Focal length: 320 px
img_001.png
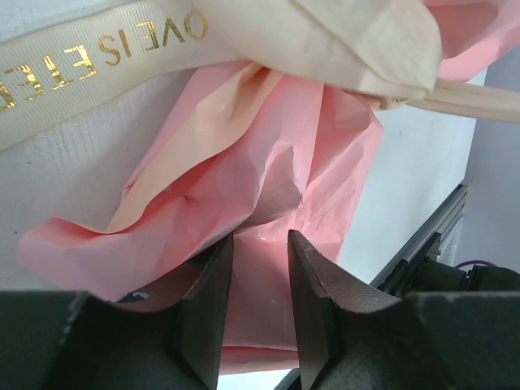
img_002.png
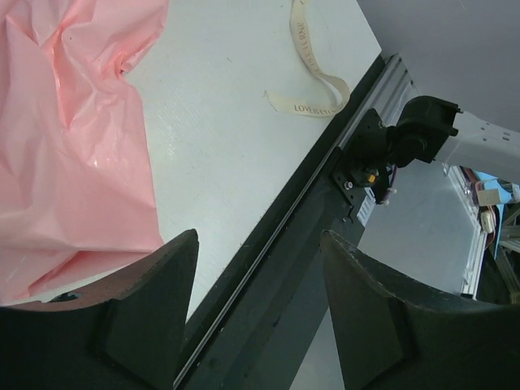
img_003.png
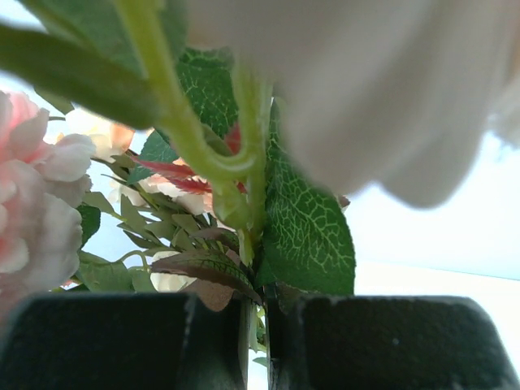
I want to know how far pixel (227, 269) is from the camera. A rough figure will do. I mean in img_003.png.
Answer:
96 mm.
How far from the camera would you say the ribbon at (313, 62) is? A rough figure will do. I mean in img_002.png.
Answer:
497 mm.
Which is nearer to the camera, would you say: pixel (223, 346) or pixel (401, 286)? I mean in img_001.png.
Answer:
Pixel (223, 346).
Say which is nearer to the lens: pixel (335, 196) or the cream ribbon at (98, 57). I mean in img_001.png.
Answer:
The cream ribbon at (98, 57).
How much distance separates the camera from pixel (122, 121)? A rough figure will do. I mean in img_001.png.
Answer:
121 mm.
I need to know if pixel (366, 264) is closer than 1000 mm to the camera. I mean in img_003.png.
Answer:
Yes.
